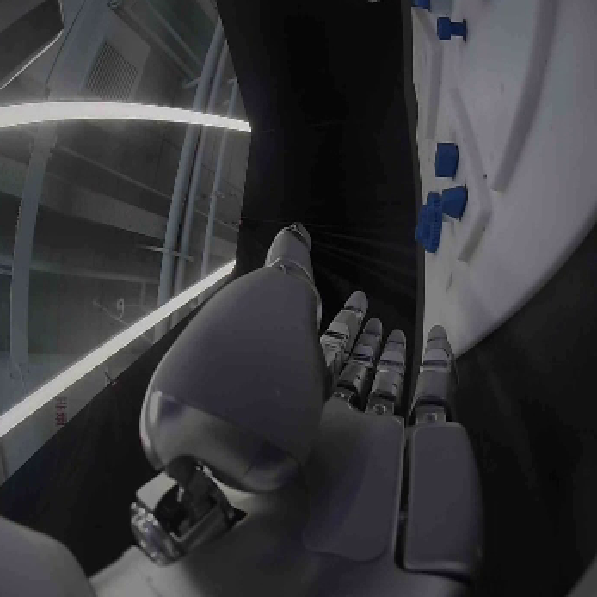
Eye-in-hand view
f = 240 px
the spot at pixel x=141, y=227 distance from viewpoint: 194 cm
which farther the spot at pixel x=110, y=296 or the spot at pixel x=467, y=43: the spot at pixel x=110, y=296
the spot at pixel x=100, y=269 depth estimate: 169 cm
